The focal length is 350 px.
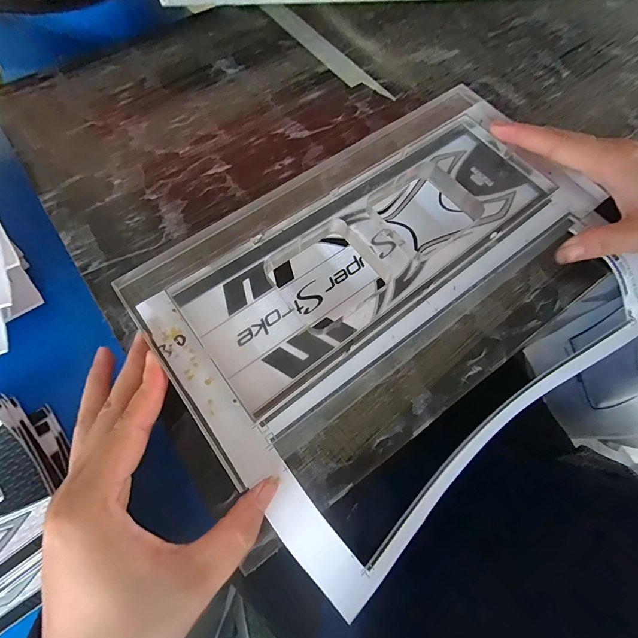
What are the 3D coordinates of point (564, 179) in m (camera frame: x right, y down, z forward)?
(0.187, -0.106, 0.265)

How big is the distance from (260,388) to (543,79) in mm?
396

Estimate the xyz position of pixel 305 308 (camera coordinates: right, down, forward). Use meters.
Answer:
(-0.009, -0.007, 0.241)

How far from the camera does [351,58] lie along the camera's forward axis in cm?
34.6

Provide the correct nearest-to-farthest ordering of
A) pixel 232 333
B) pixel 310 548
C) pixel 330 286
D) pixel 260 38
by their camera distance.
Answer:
pixel 310 548
pixel 232 333
pixel 330 286
pixel 260 38

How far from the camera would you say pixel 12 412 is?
21.3 cm

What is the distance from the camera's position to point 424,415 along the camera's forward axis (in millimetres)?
217

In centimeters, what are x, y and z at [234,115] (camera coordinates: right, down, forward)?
(-7.5, -18.1, 31.0)

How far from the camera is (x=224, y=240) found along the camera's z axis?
25.1 centimetres

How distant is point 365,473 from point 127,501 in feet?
0.410

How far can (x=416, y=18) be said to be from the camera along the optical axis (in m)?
0.368

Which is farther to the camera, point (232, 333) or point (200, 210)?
point (200, 210)

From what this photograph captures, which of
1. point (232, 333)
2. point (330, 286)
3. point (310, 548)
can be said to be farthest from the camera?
point (330, 286)

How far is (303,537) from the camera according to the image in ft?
0.626

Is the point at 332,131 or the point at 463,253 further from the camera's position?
the point at 332,131

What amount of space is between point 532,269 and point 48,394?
1.158ft

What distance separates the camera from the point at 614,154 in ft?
0.779

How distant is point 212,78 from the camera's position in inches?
12.94

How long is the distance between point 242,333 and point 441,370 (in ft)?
0.436

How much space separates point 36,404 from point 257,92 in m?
0.309

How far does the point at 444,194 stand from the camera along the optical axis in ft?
0.896

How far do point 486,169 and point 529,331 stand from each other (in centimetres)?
13.2

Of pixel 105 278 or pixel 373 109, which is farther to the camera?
pixel 373 109
